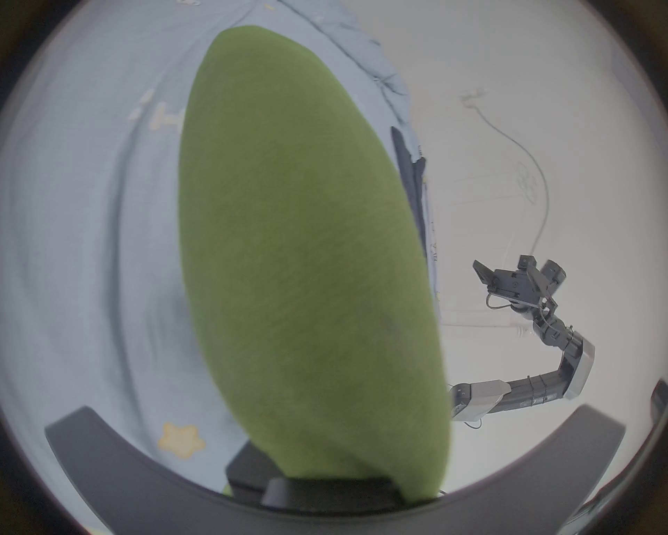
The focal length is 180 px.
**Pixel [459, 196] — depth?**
Close to 774 millimetres.

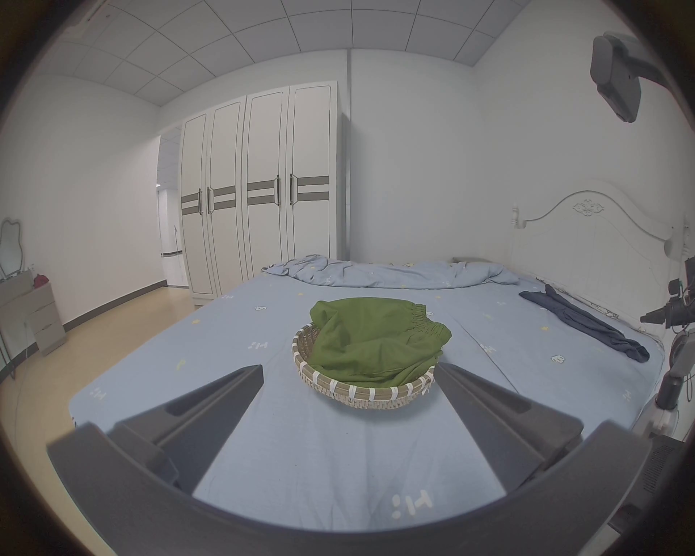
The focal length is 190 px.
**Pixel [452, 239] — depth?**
Close to 1854 millimetres.

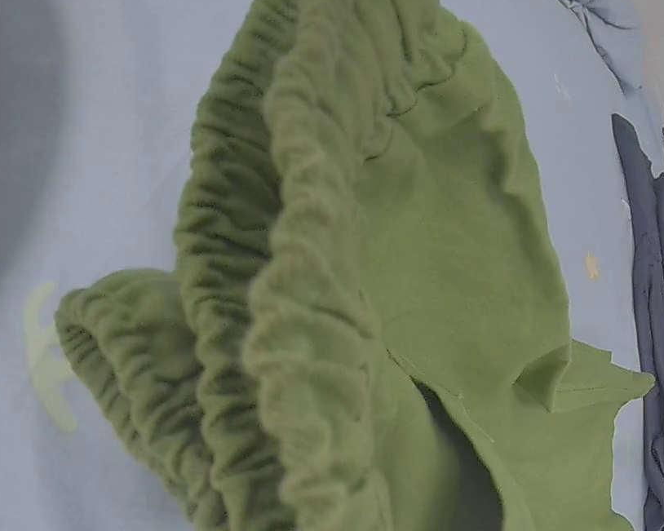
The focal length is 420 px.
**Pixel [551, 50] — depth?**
Close to 549 millimetres.

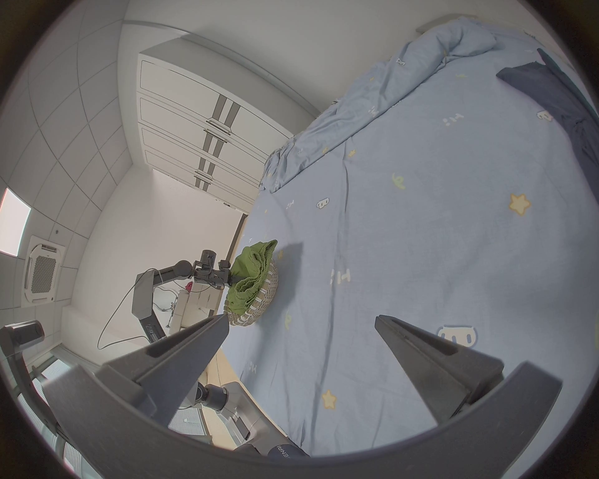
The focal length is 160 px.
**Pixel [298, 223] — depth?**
Close to 560 millimetres.

